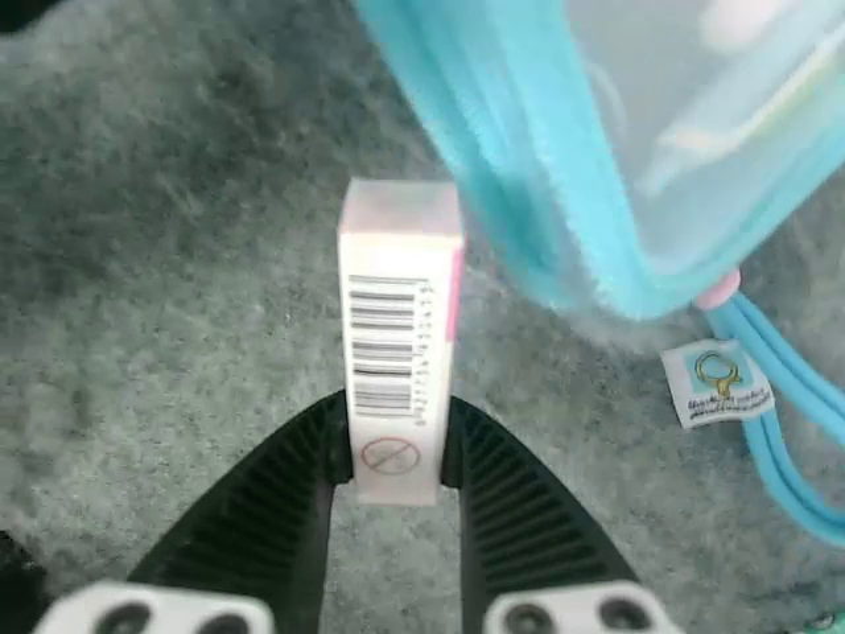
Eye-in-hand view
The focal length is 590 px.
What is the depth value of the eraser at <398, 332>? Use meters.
~0.102 meters
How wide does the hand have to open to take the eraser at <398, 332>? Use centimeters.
~1.9 centimeters
